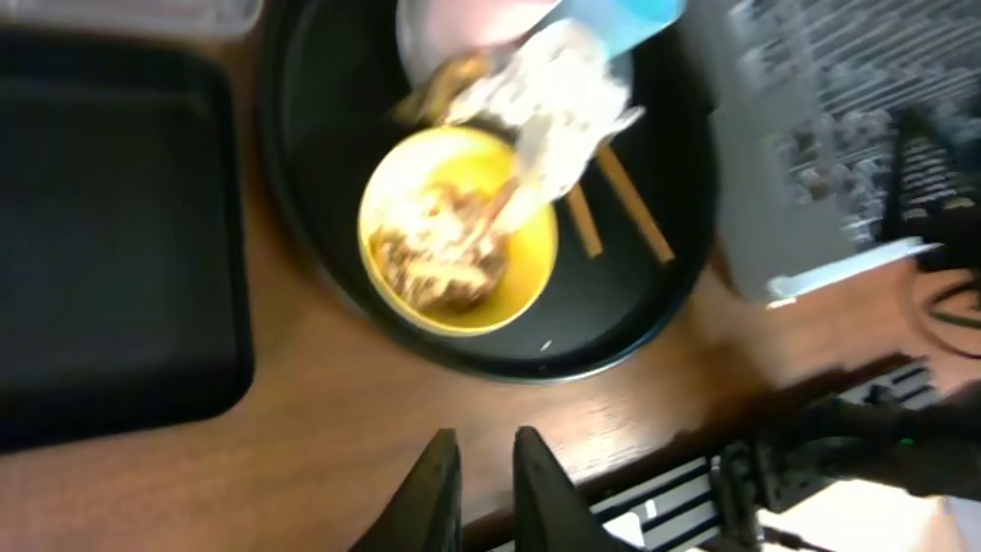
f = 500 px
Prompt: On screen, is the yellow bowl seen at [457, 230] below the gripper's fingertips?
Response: no

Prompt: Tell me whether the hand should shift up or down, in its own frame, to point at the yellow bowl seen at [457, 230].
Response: down

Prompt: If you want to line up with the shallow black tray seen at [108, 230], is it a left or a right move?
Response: left

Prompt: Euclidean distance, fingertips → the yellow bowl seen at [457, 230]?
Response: ~23.8 cm

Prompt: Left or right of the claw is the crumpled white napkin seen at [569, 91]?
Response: right

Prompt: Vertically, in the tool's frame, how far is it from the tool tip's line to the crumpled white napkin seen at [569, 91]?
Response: up: 3.9 cm

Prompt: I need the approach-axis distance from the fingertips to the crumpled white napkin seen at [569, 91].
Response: ~25.6 cm

